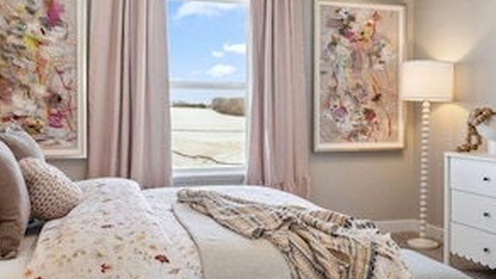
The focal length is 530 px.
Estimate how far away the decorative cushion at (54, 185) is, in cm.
213.9
